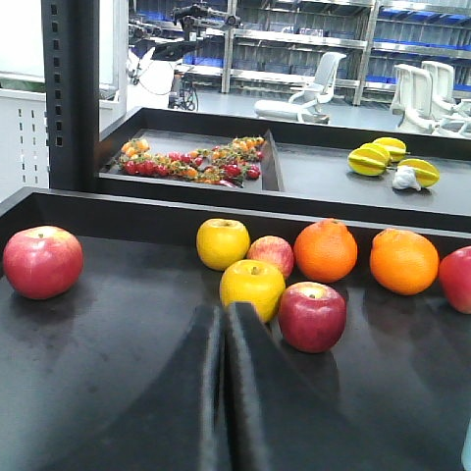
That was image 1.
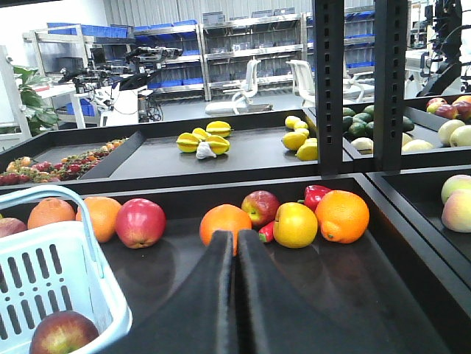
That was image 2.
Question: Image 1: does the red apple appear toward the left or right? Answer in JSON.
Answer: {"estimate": "right"}

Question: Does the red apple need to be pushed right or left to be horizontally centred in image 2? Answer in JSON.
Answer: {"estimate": "right"}

